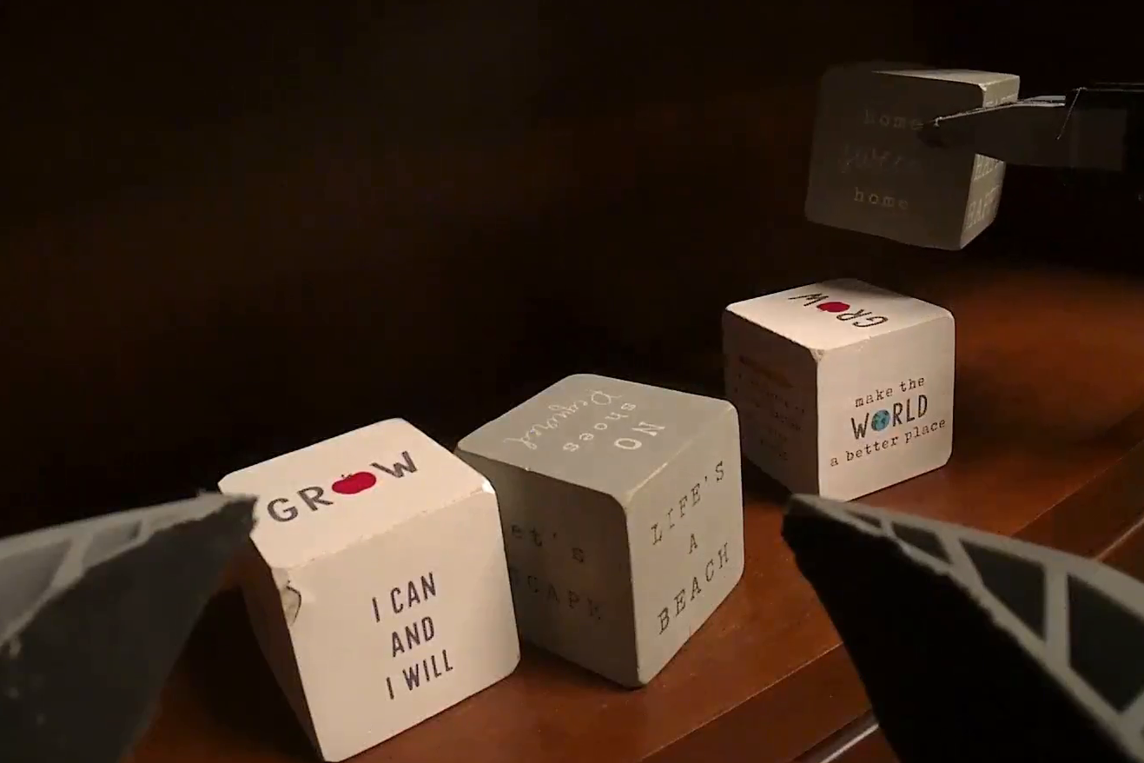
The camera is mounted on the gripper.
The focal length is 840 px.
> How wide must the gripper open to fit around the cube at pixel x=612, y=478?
About 9.0 cm
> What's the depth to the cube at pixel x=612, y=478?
About 26.8 cm
